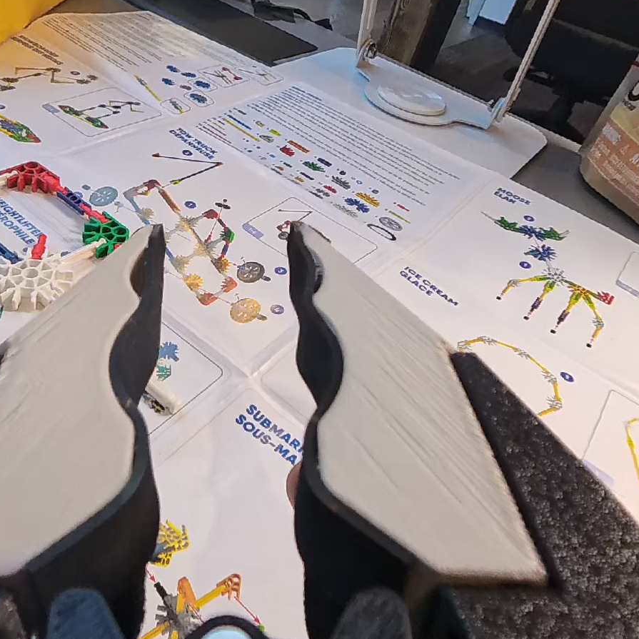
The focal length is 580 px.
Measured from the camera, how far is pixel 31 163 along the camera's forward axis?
30.6 cm

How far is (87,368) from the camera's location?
86 millimetres

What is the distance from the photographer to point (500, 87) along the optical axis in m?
2.883

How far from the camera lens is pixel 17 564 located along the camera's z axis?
0.060 metres

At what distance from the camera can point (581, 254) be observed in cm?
40.0

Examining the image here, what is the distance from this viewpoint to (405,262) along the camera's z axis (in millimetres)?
346

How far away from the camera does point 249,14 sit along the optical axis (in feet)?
2.034

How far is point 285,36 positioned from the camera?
596 millimetres
